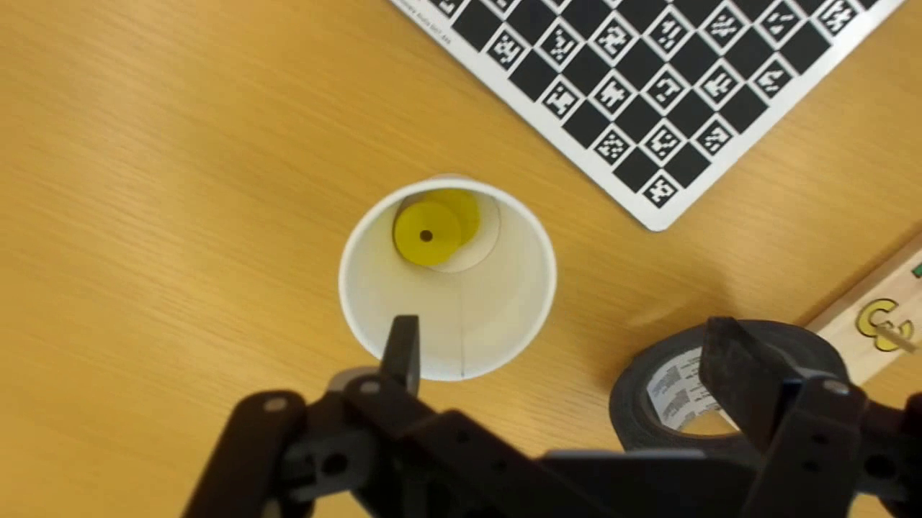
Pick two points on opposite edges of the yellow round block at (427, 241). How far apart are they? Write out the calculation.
Real size ≈ 4.0 cm
Endpoints: (427, 200), (427, 265)
Apparent size = 265 - 200 = 65 px
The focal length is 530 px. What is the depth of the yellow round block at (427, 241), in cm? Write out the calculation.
Distance = focal length × real size / apparent size = 530 × 4.0 / 65 = 32.6 cm
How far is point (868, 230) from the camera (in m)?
0.323
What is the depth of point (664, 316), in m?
0.343
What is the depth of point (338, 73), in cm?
28.8
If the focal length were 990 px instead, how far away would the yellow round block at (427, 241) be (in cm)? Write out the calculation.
Distance = focal length × real size / apparent size = 990 × 4.0 / 65 = 60.9 cm
